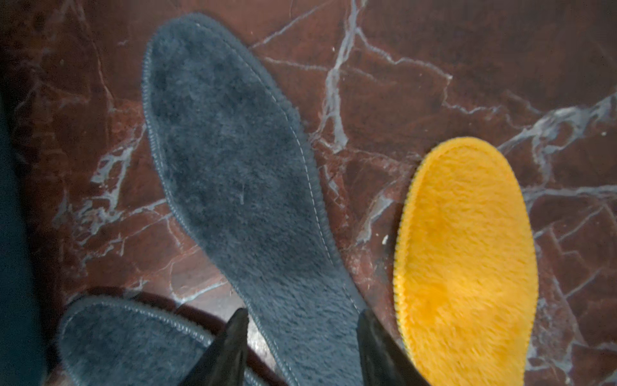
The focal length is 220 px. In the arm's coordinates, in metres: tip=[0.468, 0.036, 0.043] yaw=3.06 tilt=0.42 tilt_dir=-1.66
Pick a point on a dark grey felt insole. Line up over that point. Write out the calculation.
Dark grey felt insole: at (232, 151)
Spot straight below the gripper: (302, 288)
Error right in the picture ≈ -0.039 m
Error up in the picture ≈ 0.070 m
Picture right, in the arm's axes = (cos(yaw), sin(yaw)) = (cos(3.06), sin(3.06)) = (-0.997, 0.082)
Picture up, in the arm's axes = (-sin(yaw), cos(yaw)) = (-0.082, -0.997)
Move = error right * picture right + error up * picture up = -0.039 * (-0.997, 0.082) + 0.070 * (-0.082, -0.997) = (0.033, -0.073) m
Target = tip + move = (0.468, 0.036) + (0.033, -0.073) = (0.501, -0.037) m
Length of the move = sqrt(0.033^2 + (-0.073)^2) = 0.080 m
Lined up before the move (within 0.02 m)? 0.080 >= 0.02, so no
